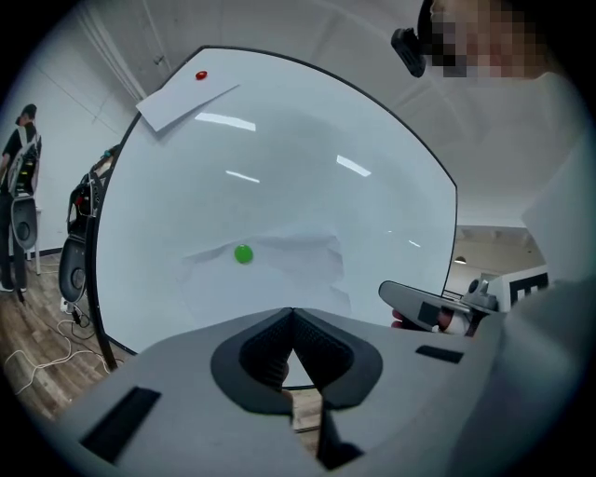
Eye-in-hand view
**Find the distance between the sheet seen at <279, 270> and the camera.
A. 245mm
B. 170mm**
A. 245mm

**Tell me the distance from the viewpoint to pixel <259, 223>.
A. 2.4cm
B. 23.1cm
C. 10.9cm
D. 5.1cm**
B. 23.1cm

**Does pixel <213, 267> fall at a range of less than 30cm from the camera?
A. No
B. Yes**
B. Yes

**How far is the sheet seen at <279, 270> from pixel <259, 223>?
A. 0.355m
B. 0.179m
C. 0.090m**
C. 0.090m

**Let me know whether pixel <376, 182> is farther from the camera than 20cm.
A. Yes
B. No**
A. Yes

